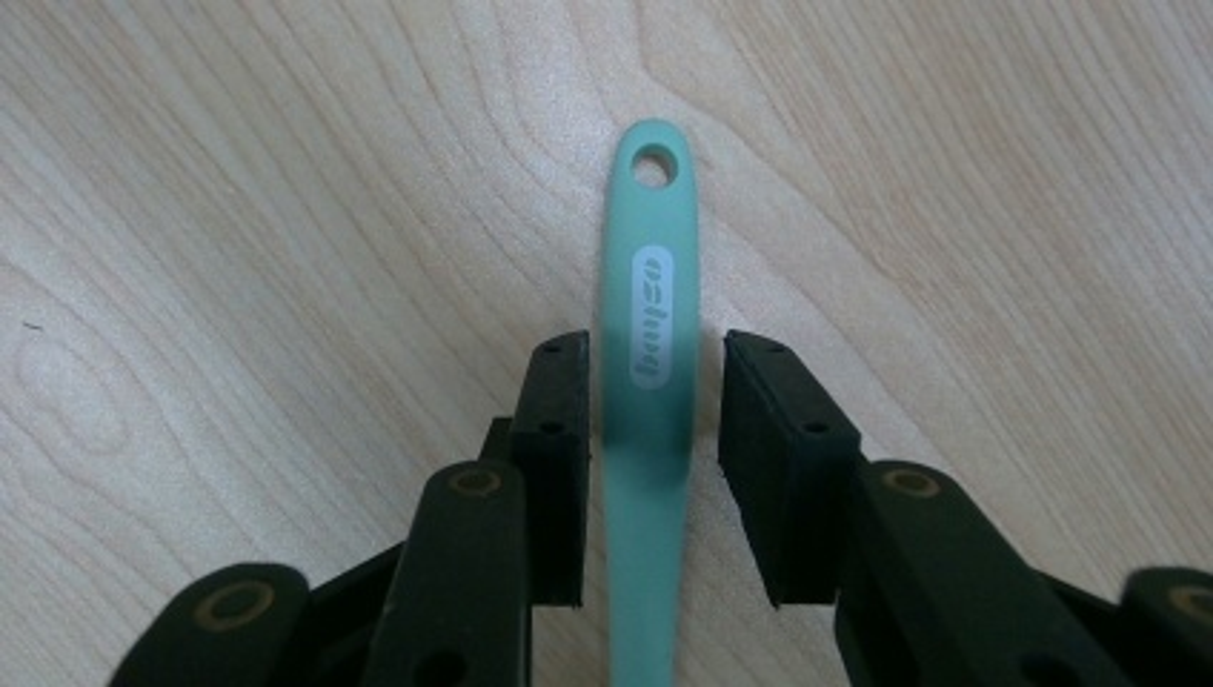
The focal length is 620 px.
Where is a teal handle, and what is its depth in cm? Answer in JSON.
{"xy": [650, 256], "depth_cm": 9.1}
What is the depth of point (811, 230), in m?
0.116
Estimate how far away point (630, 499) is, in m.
0.092
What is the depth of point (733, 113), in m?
0.114
